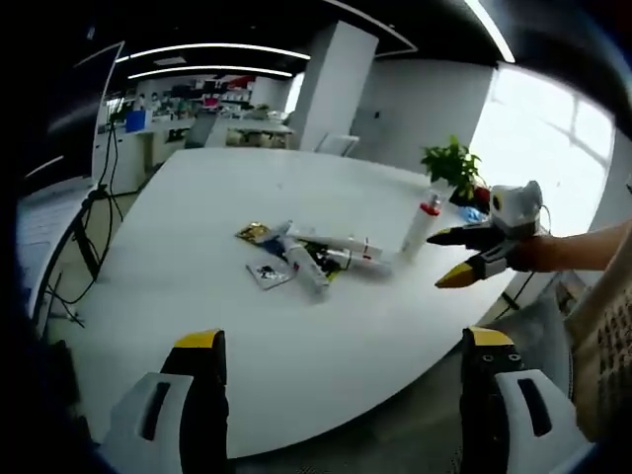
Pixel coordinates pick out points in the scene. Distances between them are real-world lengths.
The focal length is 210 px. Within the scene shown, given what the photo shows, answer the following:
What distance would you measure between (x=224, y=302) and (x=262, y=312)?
2.13 inches

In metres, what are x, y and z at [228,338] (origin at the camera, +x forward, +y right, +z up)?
(0.203, -0.128, -0.112)

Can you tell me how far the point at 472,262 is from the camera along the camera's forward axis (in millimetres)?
216

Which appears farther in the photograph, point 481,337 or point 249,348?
point 249,348

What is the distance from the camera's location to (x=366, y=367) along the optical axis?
220mm

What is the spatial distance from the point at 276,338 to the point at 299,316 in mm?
47

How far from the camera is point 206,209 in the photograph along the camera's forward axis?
1.328ft

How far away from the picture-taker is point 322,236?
0.398 metres

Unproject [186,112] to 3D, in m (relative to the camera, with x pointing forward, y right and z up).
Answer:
(3.247, -3.608, 3.110)

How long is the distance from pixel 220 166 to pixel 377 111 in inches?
123.92

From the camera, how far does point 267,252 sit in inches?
13.75

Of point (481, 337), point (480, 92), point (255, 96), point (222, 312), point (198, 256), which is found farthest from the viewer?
point (255, 96)

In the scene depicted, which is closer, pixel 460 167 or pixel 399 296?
pixel 399 296

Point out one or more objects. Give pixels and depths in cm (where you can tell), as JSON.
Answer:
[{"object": "white table", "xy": [197, 257], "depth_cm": 28.9}, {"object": "window", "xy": [538, 128]}]

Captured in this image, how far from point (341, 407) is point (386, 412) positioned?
0.181ft

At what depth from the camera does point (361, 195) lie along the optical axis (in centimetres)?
73.0

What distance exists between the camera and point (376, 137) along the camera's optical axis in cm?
305.6

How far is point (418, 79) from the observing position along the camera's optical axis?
2.224 metres
